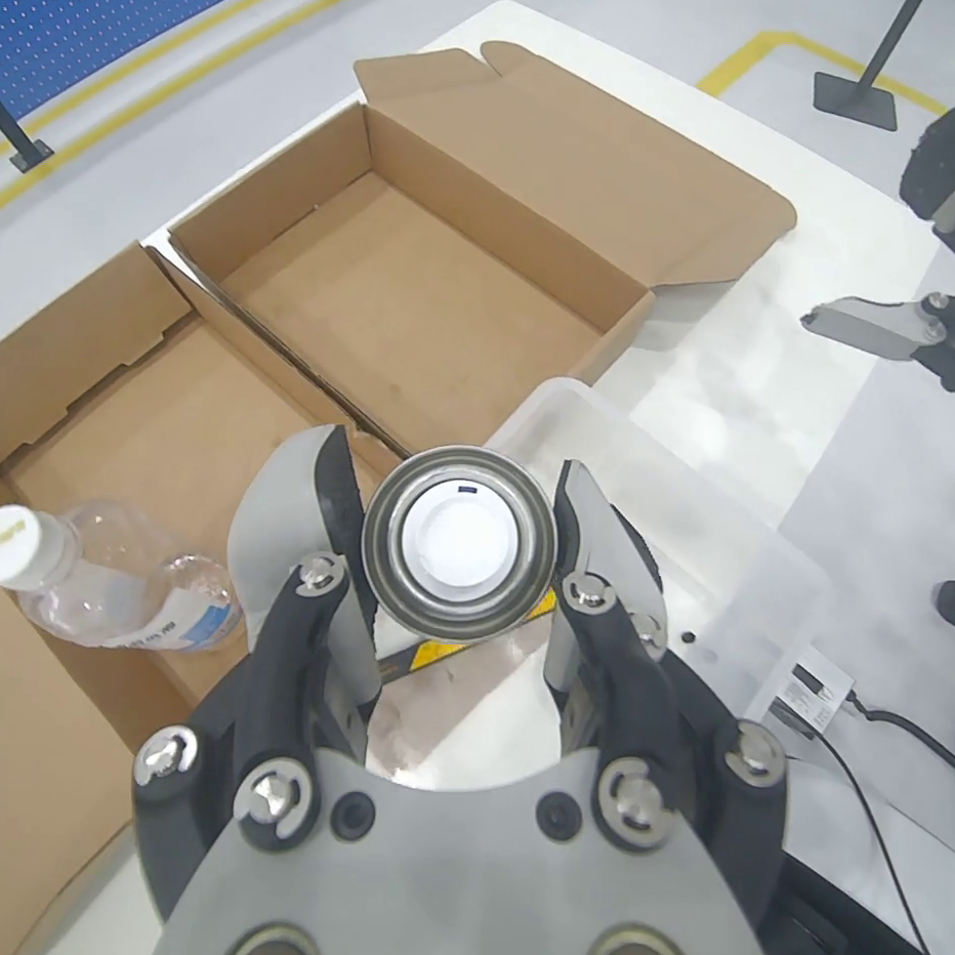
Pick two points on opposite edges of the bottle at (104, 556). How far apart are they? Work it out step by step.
Actual size ~ 6.6 cm
Edge pixels: (101, 645), (107, 501)
Size in the image = sqrt((107 - 101)**2 + (645 - 501)**2) = 144 px
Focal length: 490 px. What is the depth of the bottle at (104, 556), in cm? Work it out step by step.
Depth = focal length * actual size / size in the image = 490 * 6.6 / 144 = 22.5 cm
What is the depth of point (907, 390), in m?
1.20
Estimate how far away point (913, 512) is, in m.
1.08
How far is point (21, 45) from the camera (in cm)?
147.1
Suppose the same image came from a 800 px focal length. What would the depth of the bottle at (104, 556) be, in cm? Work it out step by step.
Depth = focal length * actual size / size in the image = 800 * 6.6 / 144 = 36.7 cm
